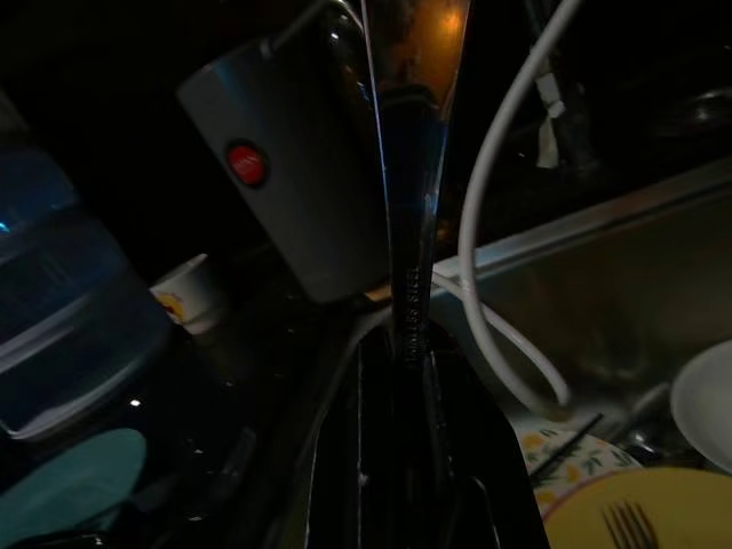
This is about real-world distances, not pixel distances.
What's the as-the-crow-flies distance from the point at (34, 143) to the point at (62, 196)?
Taking depth into account, the point at (34, 143) and the point at (62, 196) are 71 mm apart.
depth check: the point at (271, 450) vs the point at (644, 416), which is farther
Of the point at (271, 450) and the point at (644, 416), the more distant from the viewpoint is the point at (644, 416).
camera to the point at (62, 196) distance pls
In this image, the depth of the point at (62, 196) is roughly 565 mm.
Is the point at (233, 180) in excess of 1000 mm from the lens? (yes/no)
No.
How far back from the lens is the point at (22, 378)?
The distance between the lens and the point at (22, 378) is 513 mm.
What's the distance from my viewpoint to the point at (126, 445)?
The point at (126, 445) sits 364 mm from the camera.
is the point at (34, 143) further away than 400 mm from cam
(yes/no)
Yes.
